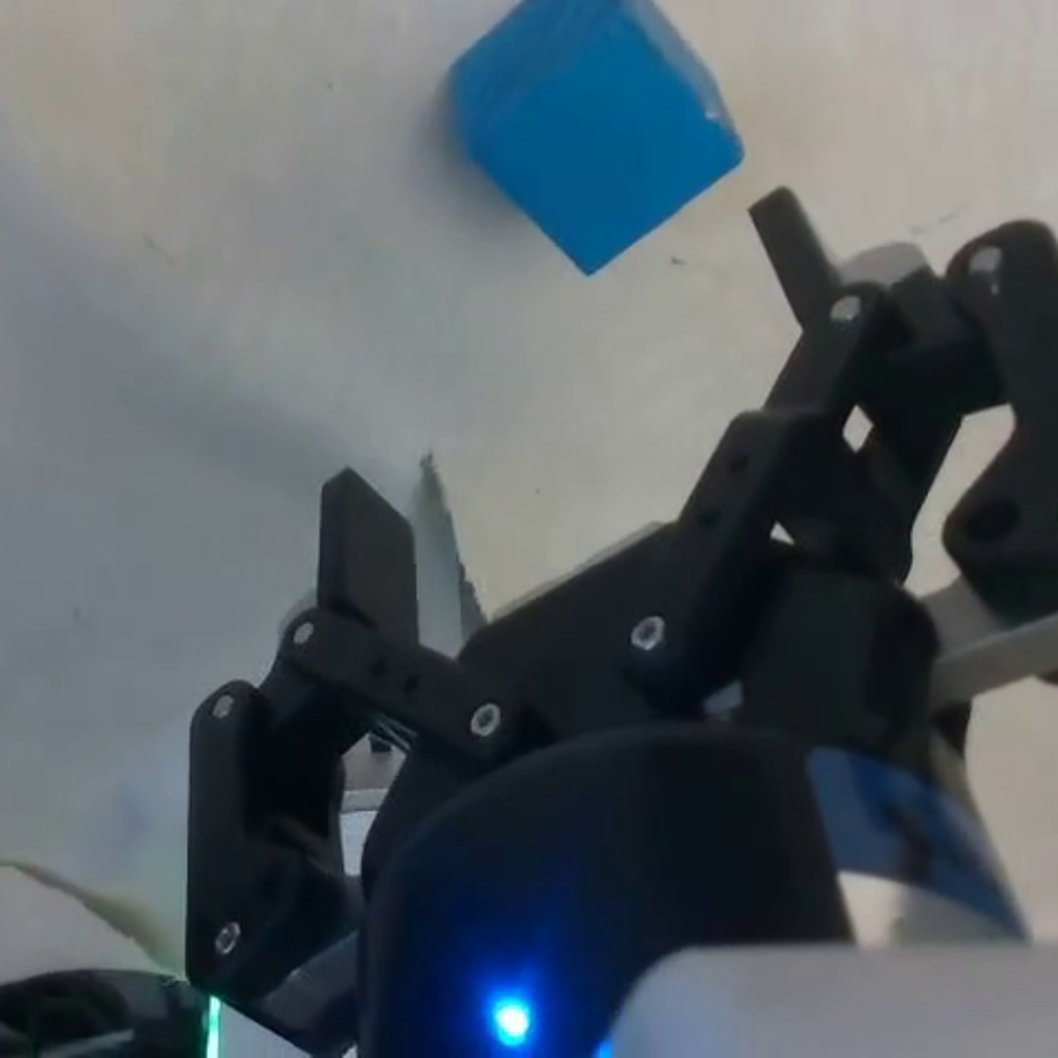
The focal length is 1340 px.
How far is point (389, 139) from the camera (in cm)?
37.0
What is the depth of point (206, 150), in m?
0.372
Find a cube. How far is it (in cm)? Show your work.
Position in the image: (596, 122)
Opposite edges: (499, 185), (683, 42)
Size in the image = √((683 - 499)² + (185 - 42)²) = 233 px
Real size ≈ 5.7 cm
Depth = focal length · real size / size in the image = 1340 · 5.7 / 233 = 32.8 cm
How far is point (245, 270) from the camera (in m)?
0.398
